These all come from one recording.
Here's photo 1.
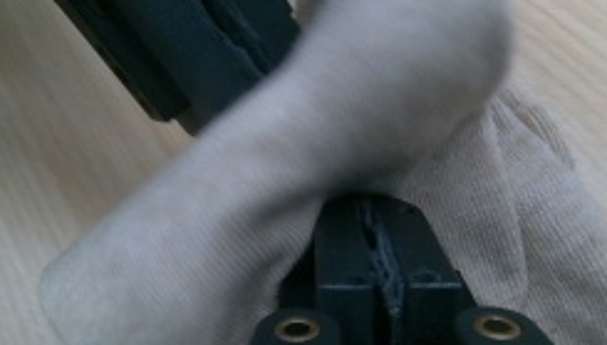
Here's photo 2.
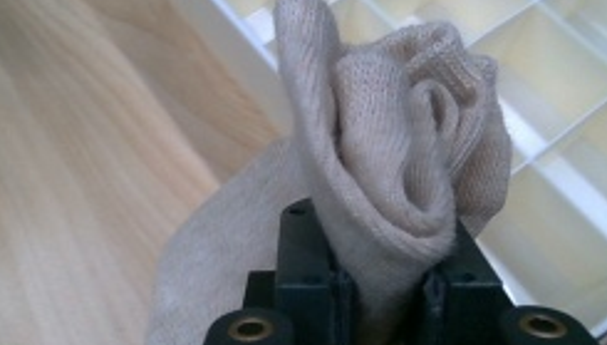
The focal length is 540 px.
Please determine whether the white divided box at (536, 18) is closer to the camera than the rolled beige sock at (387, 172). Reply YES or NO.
NO.

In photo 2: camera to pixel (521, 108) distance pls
28.4 cm or so.

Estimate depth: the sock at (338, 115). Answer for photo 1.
Approximately 7.7 cm.

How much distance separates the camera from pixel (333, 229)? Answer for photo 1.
It's about 7.5 cm away.

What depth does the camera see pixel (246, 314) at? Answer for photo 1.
I'd estimate 7.4 cm.

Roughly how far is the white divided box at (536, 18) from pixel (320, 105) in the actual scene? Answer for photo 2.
Best guess: 21.6 cm.

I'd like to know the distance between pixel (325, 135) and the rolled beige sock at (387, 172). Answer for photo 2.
roughly 1.0 cm

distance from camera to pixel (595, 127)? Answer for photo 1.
Roughly 13.2 cm.

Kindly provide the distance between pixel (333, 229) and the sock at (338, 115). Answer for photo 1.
About 1.6 cm, straight-line.

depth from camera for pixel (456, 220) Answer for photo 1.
Estimated at 8.9 cm.

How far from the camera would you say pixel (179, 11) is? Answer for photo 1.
That's 8.2 cm.

